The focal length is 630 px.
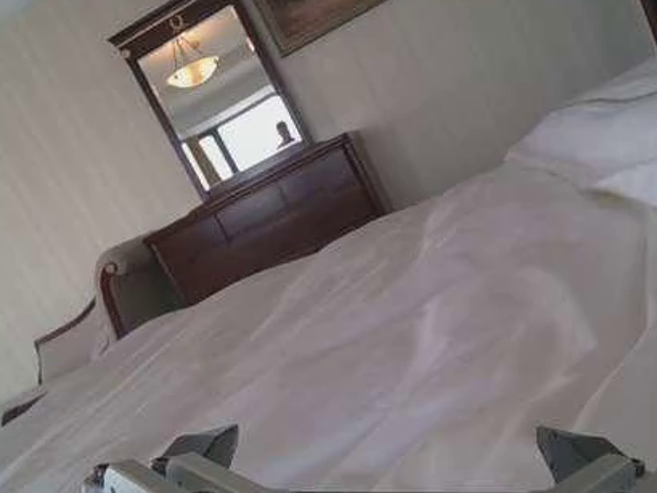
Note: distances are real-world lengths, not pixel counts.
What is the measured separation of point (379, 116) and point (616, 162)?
274.3 centimetres

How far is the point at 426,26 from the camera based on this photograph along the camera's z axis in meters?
3.302

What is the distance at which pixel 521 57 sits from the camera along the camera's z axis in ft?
10.709

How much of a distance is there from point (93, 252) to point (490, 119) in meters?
2.393

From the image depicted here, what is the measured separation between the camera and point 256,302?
1184 millimetres

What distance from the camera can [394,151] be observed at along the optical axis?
3.448 m

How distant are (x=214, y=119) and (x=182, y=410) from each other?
2.970 meters

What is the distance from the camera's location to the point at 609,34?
3.177 metres

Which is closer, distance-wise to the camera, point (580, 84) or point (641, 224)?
point (641, 224)

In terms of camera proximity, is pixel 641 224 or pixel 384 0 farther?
pixel 384 0

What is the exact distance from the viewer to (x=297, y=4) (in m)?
3.364

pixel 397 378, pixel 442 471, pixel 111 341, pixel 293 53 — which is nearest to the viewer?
pixel 442 471

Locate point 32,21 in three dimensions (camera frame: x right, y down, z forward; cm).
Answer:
(-159.9, -121.4, 356.8)

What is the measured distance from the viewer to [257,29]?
11.196 ft

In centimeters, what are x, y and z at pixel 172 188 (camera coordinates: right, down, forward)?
(-88.0, -32.1, 364.4)

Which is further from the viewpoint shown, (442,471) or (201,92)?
(201,92)

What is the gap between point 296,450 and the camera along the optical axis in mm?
485

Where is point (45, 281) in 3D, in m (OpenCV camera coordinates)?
(-1.703, 0.220, 3.859)

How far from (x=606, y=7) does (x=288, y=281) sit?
8.897ft

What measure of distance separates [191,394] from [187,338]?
38.0 centimetres

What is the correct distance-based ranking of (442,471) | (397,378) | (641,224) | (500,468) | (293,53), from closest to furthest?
(500,468)
(442,471)
(397,378)
(641,224)
(293,53)

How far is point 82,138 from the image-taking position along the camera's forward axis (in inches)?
144.01

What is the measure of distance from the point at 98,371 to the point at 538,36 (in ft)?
9.214
